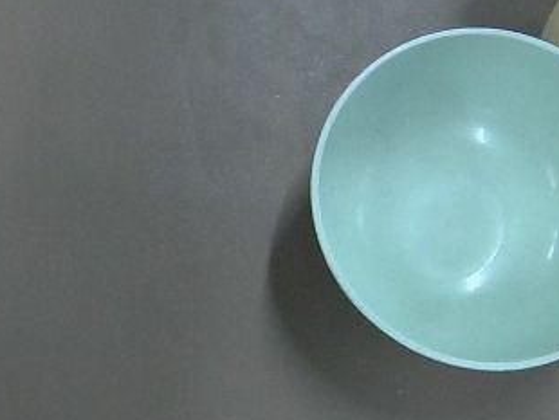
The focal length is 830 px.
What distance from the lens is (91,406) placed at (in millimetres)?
353

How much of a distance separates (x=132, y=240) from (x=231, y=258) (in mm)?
45

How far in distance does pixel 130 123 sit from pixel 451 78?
14.1 centimetres

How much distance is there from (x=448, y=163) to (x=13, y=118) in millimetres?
196

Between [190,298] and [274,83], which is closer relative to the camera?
[190,298]

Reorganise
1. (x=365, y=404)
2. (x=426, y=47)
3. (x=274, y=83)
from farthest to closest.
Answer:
1. (x=274, y=83)
2. (x=365, y=404)
3. (x=426, y=47)

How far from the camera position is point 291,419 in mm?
361

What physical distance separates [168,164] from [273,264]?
65 mm

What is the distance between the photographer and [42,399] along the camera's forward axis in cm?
35.1

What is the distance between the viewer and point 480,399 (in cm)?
37.2

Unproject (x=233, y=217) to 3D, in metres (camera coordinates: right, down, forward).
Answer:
(-0.021, 0.003, 0.376)

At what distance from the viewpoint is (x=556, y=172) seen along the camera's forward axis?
1.209ft

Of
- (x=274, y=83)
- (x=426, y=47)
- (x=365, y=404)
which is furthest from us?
(x=274, y=83)

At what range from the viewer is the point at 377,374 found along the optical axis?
370 millimetres

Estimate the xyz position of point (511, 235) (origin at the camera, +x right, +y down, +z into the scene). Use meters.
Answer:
(0.099, 0.011, 0.374)

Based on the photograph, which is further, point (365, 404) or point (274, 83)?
point (274, 83)

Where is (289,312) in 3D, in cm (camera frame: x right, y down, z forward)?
(0.4, 4.6, 37.1)

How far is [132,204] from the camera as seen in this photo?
372 mm

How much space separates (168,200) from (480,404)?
0.535 feet

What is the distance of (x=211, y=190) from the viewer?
378 millimetres

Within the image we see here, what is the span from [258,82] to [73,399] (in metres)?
0.167

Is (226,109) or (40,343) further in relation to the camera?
(226,109)

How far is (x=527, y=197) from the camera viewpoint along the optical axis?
0.375 meters
